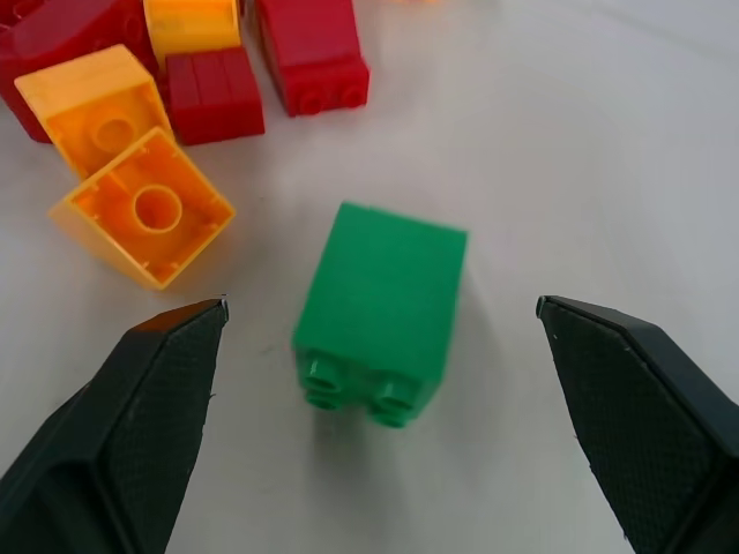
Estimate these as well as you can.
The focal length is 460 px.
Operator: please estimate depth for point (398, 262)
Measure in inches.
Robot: Around 4.4 inches.
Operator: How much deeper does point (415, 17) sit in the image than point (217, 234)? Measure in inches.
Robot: The gap is 2.7 inches.
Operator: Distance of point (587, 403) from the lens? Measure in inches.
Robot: About 3.3 inches from the camera.
